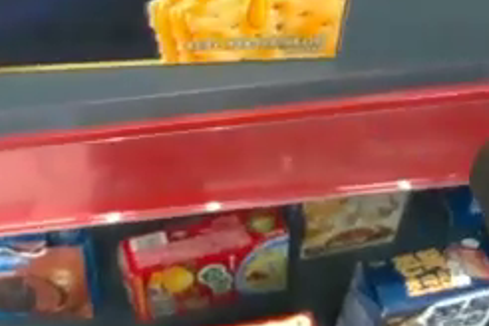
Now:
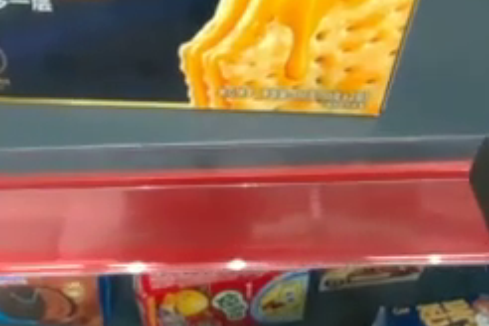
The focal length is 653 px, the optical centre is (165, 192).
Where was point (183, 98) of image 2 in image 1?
[155, 54]
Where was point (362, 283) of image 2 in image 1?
[340, 249]
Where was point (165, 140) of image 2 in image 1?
[142, 93]
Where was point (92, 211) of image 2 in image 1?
[79, 165]
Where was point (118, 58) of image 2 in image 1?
[92, 20]
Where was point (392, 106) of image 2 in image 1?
[346, 46]
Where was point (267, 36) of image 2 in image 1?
out of view
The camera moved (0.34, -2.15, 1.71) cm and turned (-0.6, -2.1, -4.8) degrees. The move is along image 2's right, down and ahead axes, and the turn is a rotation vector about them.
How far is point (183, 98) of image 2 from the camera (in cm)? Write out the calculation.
In image 1: (155, 54)
Lens distortion: small
Corrected for the turn = (155, 54) rotated by (0.6, 2.1, 4.8) degrees = (191, 47)
Disparity in y = 47 - 98 = -51 px
Pixels from centre = 47 - 192 = -145 px
Depth = (focal length · move down - pixels from centre · move ahead) / disparity = (653 · (-2.15) - (-145) · 1.71) / (-51) = (-1403.95 - (-247.95)) / (-51) = -1156 / (-51) = 22.7 cm
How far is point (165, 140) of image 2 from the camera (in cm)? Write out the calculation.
In image 1: (142, 93)
Lens distortion: small
Corrected for the turn = (142, 93) rotated by (0.6, 2.1, 4.8) degrees = (175, 85)
Disparity in y = 85 - 140 = -55 px
Pixels from centre = 85 - 192 = -107 px
Depth = (focal length · move down - pixels from centre · move ahead) / disparity = (653 · (-2.15) - (-107) · 1.71) / (-55) = (-1403.95 - (-182.97)) / (-55) = -1220.98 / (-55) = 22.2 cm
